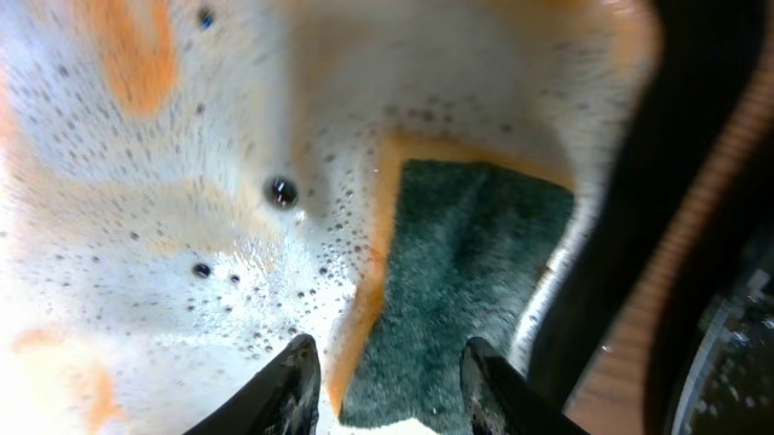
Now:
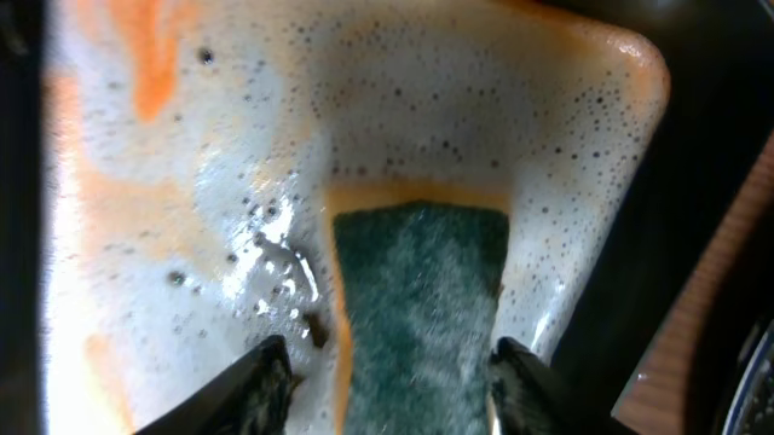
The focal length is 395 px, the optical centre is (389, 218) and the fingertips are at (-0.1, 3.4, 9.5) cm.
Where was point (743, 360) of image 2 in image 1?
[701, 331]
